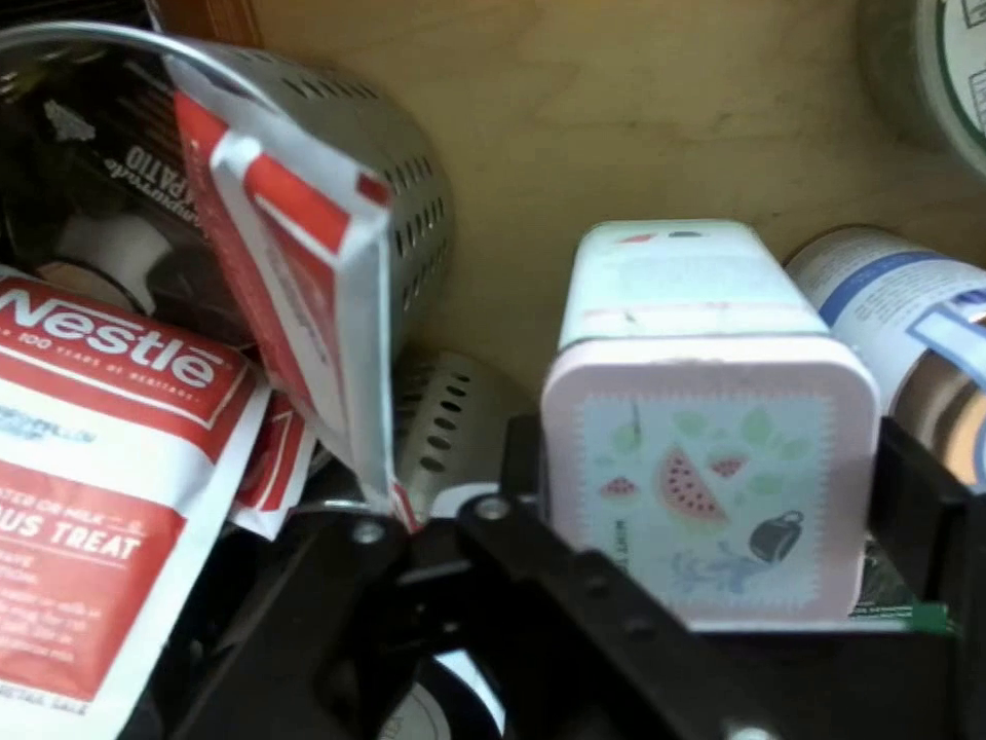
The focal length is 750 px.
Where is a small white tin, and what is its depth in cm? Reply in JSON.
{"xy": [713, 402], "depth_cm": 14.0}
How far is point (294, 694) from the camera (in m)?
0.082
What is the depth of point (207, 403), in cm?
18.3
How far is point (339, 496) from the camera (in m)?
0.201
